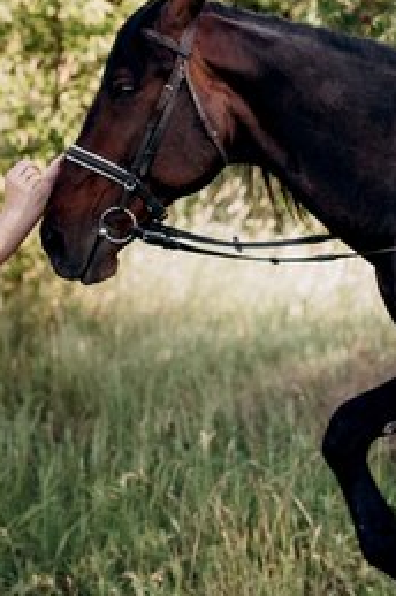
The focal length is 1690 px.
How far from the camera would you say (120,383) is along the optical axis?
7930mm

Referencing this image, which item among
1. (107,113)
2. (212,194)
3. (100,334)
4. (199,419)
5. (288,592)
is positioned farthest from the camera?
(212,194)

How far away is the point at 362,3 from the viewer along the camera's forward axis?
8794 millimetres

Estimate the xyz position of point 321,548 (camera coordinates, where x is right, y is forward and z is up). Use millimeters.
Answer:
(457, 6366, -928)

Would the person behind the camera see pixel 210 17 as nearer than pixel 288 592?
Yes

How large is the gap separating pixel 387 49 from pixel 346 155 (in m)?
0.35

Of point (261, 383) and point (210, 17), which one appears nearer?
point (210, 17)

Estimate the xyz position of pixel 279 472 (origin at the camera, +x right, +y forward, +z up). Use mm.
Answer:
(331, 6926, -706)

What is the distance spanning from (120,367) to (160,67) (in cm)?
367

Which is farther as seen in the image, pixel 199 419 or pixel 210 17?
pixel 199 419

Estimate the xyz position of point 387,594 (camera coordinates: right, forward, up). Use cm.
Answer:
(66, 601, -103)

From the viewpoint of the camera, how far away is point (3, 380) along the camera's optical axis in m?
8.29

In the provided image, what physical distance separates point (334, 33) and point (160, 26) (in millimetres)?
544

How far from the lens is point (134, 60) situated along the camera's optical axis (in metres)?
4.75

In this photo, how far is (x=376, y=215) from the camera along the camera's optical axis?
4.87 m

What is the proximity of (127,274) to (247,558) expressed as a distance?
176 inches

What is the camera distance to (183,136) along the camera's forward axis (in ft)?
15.6

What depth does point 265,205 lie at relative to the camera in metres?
11.9

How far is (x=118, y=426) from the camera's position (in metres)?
7.38

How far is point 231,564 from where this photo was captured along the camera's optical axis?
6094 millimetres

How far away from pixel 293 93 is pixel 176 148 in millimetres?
377

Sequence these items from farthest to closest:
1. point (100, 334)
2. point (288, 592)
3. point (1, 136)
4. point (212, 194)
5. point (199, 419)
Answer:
point (212, 194)
point (1, 136)
point (100, 334)
point (199, 419)
point (288, 592)

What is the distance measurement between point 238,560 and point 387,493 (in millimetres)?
868
